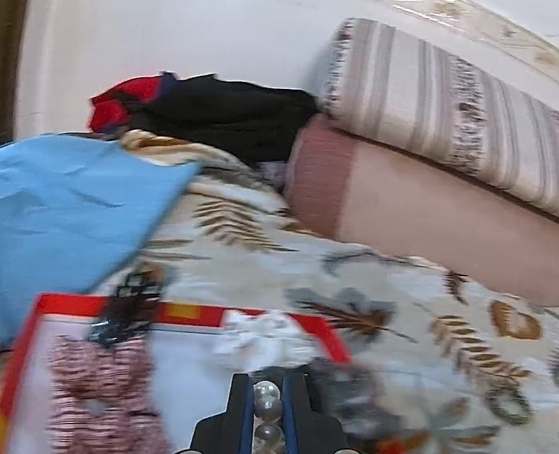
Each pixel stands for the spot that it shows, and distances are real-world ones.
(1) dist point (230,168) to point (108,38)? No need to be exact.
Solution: 62 cm
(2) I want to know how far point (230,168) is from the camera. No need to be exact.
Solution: 68 cm
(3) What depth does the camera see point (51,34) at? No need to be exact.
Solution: 91 cm
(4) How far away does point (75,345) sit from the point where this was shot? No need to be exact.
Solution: 20 cm
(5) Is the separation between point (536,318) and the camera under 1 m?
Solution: yes
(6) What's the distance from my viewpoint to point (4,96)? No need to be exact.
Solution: 86 cm
